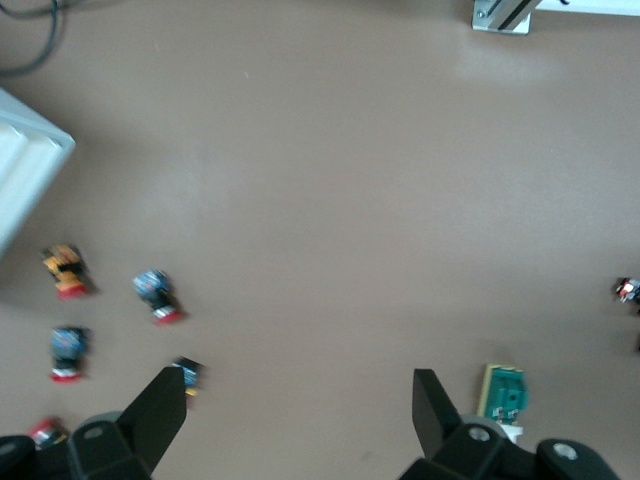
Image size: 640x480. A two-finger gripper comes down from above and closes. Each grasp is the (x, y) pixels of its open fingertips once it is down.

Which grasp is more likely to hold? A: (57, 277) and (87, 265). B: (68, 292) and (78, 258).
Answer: A

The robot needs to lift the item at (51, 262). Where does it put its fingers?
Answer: [[61, 243], [81, 298]]

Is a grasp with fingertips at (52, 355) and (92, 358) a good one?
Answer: Yes

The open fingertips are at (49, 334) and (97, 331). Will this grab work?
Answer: Yes

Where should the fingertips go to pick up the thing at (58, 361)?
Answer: [[48, 344], [95, 355]]

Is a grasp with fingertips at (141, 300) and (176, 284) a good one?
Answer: Yes

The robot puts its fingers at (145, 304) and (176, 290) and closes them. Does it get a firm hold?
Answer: Yes

